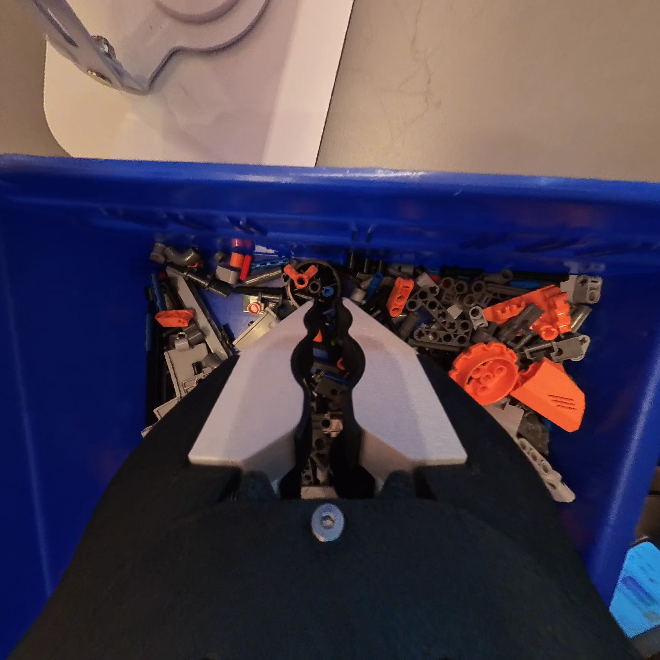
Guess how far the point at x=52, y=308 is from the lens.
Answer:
12.6 centimetres
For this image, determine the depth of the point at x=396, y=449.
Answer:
6.5 centimetres
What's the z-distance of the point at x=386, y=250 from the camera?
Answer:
13.3 centimetres
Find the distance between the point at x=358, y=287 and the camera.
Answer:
16.2 centimetres
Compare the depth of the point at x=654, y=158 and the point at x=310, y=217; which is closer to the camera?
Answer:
The point at x=310, y=217
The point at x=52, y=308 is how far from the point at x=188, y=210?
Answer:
8.7 centimetres
